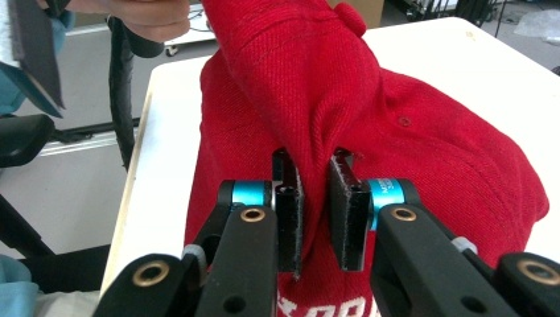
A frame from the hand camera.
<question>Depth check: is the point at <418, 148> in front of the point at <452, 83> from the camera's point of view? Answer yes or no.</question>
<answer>yes</answer>
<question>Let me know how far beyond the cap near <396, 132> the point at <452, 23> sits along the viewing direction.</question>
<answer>About 418 millimetres further away.</answer>
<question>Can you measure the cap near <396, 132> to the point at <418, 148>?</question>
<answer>The distance is about 14 millimetres.</answer>
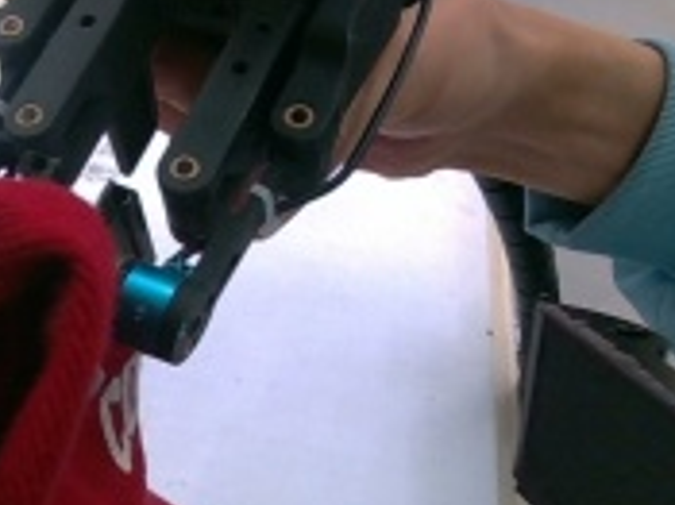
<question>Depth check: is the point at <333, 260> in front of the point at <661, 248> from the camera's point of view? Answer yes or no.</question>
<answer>no</answer>
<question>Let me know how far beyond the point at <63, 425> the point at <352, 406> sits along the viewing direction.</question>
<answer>About 281 millimetres further away.</answer>
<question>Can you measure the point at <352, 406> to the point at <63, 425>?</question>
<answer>The distance is about 287 millimetres.</answer>
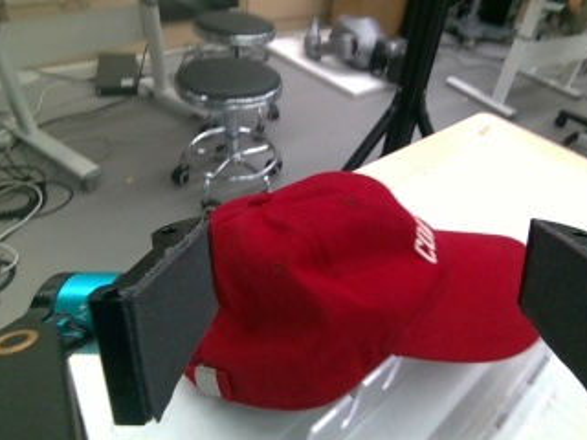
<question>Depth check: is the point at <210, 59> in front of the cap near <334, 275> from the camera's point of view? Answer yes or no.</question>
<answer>no</answer>
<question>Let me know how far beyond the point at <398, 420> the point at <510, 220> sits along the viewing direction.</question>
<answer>About 172 millimetres further away.</answer>
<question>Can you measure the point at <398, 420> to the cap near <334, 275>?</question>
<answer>The distance is about 128 millimetres.</answer>
